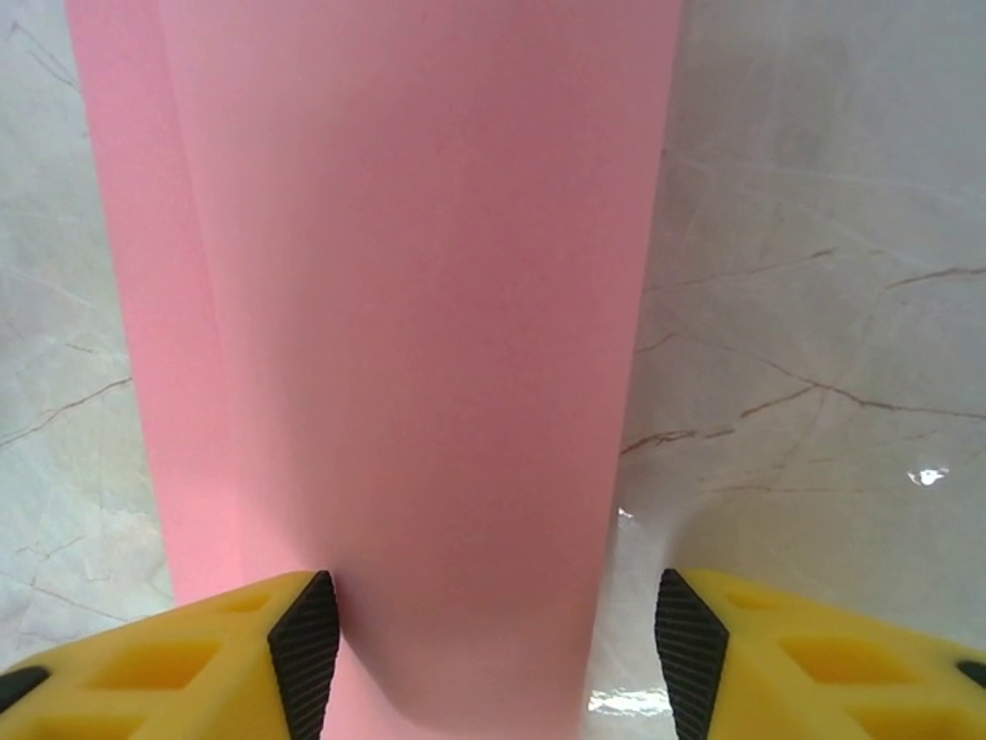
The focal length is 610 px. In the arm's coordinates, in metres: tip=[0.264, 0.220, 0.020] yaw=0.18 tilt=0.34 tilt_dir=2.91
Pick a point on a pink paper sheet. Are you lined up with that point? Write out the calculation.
Pink paper sheet: pixel (378, 204)
Where the gripper would land: (510, 568)
Gap right in the picture ≈ -0.019 m
Gap up in the picture ≈ 0.058 m
Picture right, in the arm's axes = (cos(yaw), sin(yaw)) = (cos(0.18), sin(0.18)) = (0.984, 0.179)
Picture up, in the arm's axes = (-sin(yaw), cos(yaw)) = (-0.179, 0.984)
Move = gap right · picture right + gap up · picture up = -0.019 · (0.984, 0.179) + 0.058 · (-0.179, 0.984) = (-0.029, 0.054) m
New position = tip + move = (0.264, 0.220) + (-0.029, 0.054) = (0.235, 0.274) m
Length of the move = √((-0.029)² + 0.054²) = 0.061 m
Lined up (within 0.02 m)? 0.061 ≥ 0.02, so no
